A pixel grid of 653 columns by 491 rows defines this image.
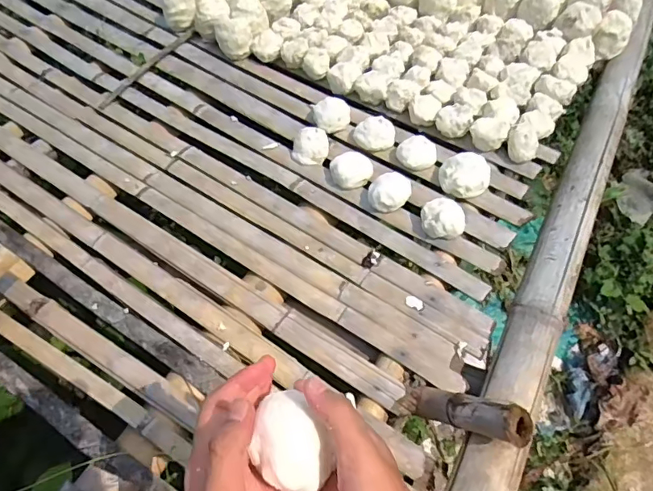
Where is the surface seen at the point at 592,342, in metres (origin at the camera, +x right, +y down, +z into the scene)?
(0.801, 0.293, 1.463)

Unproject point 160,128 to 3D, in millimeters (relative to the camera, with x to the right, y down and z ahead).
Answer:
(-363, -254, 1057)

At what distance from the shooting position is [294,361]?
762 millimetres

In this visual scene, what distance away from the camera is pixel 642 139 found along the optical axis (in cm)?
187.3

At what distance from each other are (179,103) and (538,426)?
124.8 centimetres

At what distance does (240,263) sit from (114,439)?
1.110 feet

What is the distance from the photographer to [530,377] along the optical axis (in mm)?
698

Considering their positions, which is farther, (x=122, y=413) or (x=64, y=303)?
(x=64, y=303)

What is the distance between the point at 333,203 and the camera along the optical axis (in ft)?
3.069

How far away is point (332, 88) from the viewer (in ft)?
3.621

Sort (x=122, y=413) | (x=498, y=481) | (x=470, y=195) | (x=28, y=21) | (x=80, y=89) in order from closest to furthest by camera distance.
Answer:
(x=498, y=481), (x=122, y=413), (x=470, y=195), (x=80, y=89), (x=28, y=21)

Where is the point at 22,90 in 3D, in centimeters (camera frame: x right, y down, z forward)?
(-72.1, -36.6, 114.9)

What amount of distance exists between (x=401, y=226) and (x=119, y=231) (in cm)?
53.4

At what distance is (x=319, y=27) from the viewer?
1.177m

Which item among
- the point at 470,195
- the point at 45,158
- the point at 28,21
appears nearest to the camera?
the point at 470,195

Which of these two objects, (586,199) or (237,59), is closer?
(586,199)

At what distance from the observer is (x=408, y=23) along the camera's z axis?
1.172 m

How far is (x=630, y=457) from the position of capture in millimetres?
1238

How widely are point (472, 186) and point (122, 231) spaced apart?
26.19 inches

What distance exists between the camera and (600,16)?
109.5 cm

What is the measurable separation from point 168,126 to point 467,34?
71.8cm

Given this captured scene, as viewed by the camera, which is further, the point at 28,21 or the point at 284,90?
the point at 28,21

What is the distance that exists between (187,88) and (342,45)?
14.80 inches
